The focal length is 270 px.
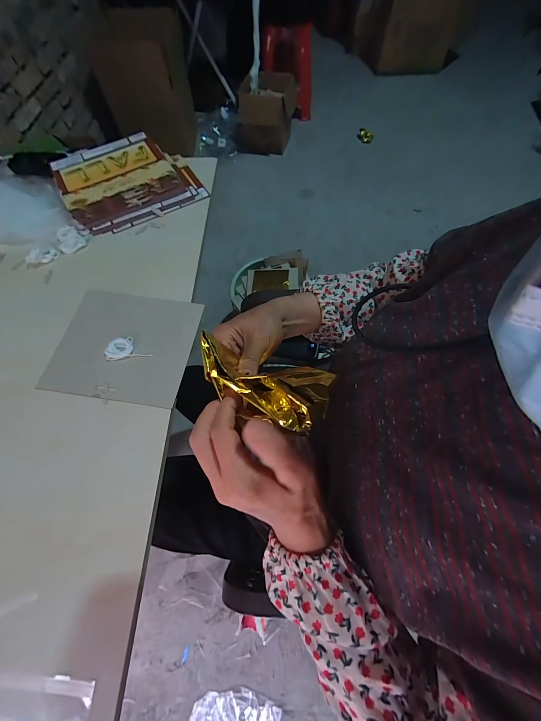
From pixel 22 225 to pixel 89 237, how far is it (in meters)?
0.099

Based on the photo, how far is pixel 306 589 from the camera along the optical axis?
21.3cm

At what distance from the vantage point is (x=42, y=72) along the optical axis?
1200 mm

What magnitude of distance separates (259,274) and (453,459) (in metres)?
0.975

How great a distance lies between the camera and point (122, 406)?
1.167 feet

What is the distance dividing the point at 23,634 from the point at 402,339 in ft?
1.531

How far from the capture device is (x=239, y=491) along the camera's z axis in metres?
0.186

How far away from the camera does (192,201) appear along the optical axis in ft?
1.703

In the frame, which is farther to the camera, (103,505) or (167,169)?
(167,169)

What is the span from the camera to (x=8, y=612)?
0.273 meters

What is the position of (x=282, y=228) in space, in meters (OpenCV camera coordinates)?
(0.077, -0.841, 1.730)

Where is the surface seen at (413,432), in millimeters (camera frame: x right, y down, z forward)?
(119, 60, 226)

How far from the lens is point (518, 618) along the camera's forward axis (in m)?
0.150

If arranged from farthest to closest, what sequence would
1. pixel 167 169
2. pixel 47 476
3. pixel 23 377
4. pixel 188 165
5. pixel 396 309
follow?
1. pixel 188 165
2. pixel 167 169
3. pixel 23 377
4. pixel 47 476
5. pixel 396 309

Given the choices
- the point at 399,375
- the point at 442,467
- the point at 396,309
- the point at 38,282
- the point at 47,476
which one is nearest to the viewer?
the point at 442,467

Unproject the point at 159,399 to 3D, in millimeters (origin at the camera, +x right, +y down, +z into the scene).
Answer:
(-146, 51, 358)

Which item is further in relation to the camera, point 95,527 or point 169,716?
point 169,716

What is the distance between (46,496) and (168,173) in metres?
0.533

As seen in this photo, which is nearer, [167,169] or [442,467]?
[442,467]

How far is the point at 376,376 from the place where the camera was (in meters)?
0.271

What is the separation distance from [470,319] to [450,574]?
0.603ft

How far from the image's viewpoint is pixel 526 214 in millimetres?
221

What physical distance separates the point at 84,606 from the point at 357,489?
0.972ft
